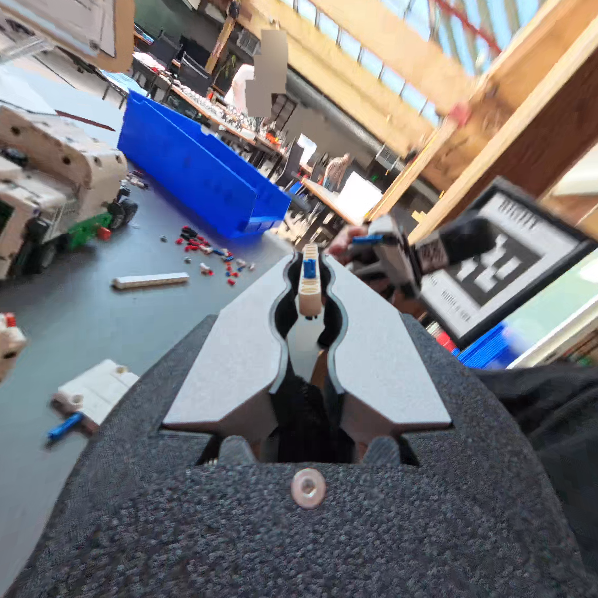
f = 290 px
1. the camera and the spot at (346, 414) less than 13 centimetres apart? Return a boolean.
True
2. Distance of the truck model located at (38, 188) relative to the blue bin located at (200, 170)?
33.4 centimetres
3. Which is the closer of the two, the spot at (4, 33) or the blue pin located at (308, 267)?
The blue pin located at (308, 267)
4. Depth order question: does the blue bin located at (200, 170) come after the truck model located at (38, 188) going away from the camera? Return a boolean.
True
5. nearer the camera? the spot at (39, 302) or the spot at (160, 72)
The spot at (39, 302)
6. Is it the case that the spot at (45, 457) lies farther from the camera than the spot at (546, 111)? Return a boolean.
False
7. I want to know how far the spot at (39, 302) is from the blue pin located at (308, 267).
21.7 centimetres
